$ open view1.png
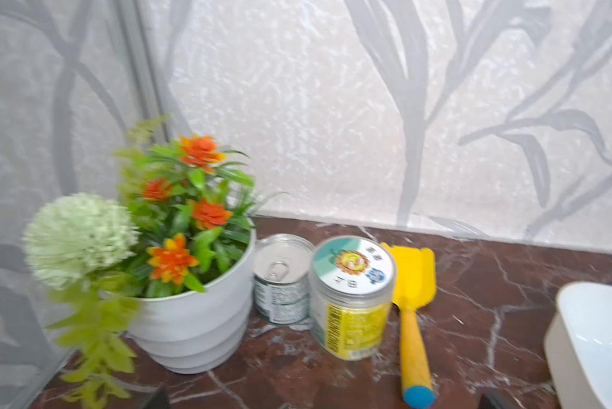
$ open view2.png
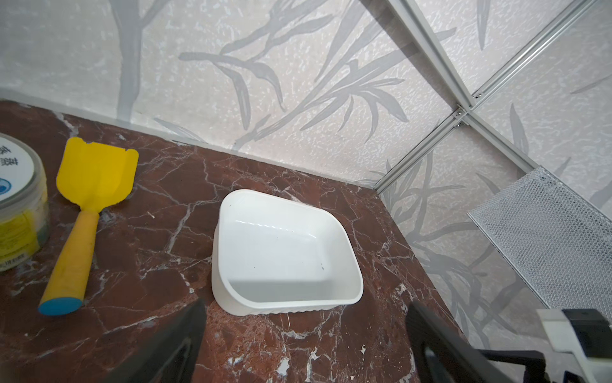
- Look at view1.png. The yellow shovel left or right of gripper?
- Right.
